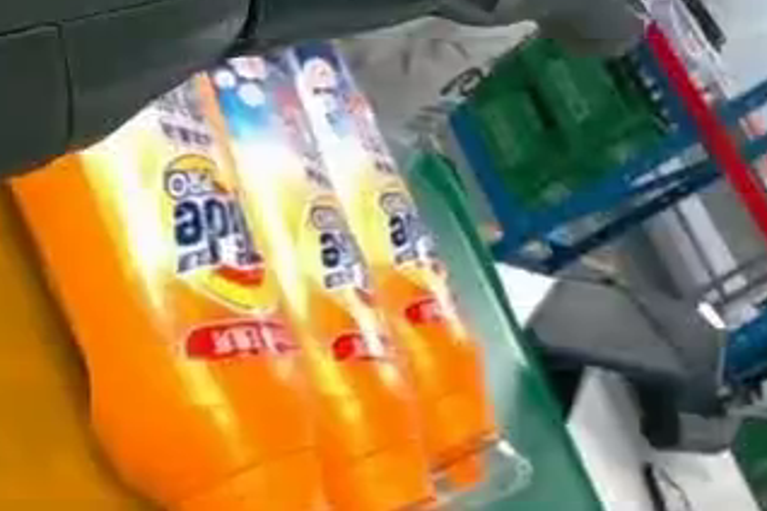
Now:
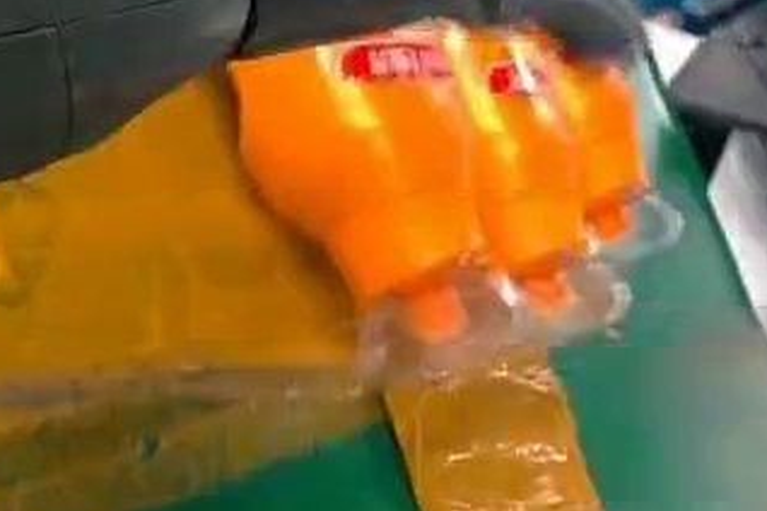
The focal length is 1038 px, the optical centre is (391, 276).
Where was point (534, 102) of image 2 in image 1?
[379, 365]
